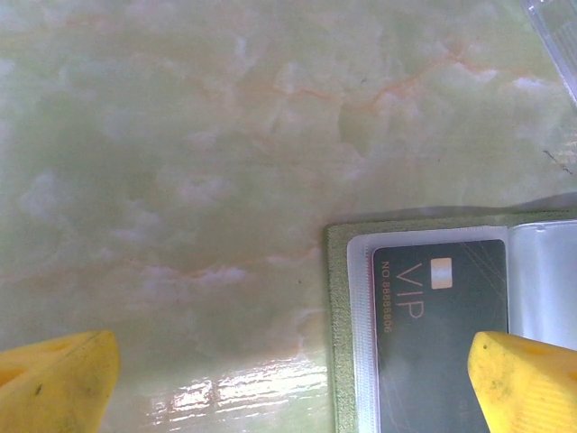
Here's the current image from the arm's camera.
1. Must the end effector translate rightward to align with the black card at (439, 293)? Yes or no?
Yes
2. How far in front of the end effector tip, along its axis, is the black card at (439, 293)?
Roughly 1.3 inches
